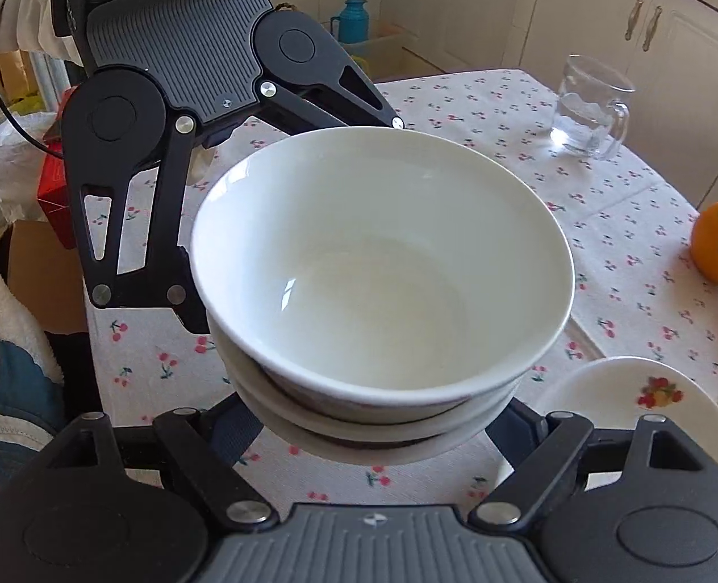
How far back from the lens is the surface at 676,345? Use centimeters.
Approximately 26.6 centimeters.
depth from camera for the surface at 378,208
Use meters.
0.145 meters from the camera.
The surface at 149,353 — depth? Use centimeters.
About 23.8 centimeters from the camera.
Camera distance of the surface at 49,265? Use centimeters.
Somewhere near 53.7 centimeters.
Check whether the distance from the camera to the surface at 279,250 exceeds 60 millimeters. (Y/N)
Y
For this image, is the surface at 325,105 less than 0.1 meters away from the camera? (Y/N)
N
